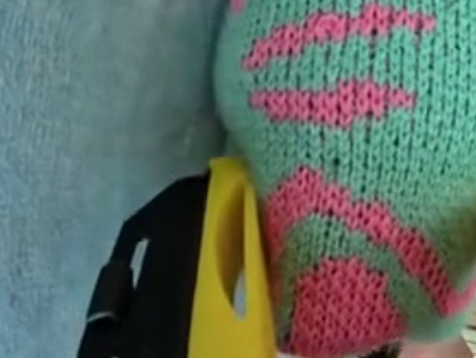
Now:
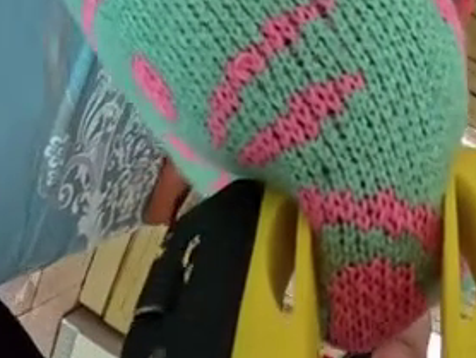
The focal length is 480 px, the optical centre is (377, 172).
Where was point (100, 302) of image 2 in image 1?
out of view
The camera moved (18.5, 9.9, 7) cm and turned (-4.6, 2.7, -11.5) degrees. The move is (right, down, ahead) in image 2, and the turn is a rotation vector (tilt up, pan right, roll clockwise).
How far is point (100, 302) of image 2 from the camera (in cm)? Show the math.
In image 1: out of view, so can't triangulate
Depth by eye ≈ 188.6 cm
